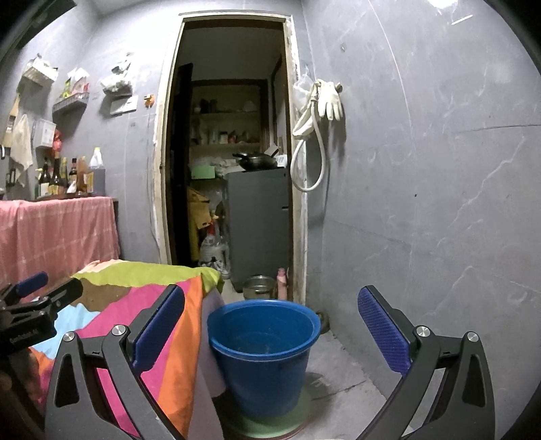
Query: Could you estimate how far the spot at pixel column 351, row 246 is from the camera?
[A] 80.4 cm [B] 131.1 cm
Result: A
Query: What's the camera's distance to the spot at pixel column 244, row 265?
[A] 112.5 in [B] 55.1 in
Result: B
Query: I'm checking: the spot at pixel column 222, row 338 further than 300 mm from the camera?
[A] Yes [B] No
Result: A
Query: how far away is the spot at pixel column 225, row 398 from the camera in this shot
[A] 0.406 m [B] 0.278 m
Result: A
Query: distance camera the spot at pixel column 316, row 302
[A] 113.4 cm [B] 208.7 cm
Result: A
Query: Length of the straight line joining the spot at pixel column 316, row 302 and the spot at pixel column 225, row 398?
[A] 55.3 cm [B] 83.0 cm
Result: B
